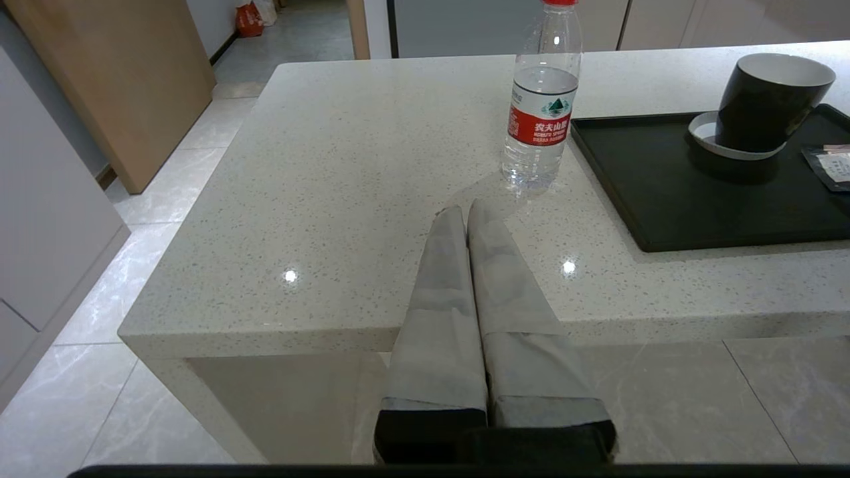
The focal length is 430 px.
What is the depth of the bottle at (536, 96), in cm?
41.6
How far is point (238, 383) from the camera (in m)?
0.454
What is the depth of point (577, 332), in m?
0.360
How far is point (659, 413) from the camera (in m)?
1.158
